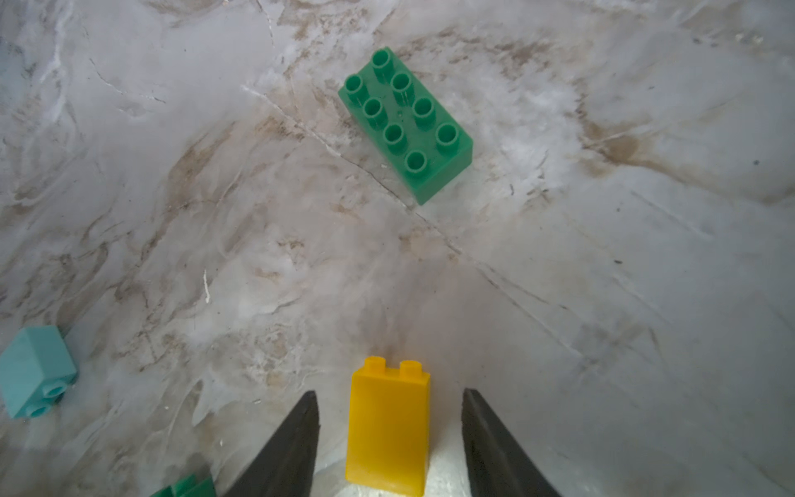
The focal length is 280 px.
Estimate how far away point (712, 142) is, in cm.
11.0
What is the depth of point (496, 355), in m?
0.118
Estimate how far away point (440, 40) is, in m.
0.147
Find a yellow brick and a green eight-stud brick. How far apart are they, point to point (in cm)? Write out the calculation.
Yellow brick: at (390, 394), depth: about 11.2 cm
Green eight-stud brick: at (420, 138), depth: about 12.1 cm
Gap across the image: about 10.0 cm
Depth gap = 12.1 - 11.2 = 0.9 cm
Distance = sqrt(gap across the image^2 + depth gap^2) = sqrt(10.0^2 + 0.9^2) = 10.0 cm
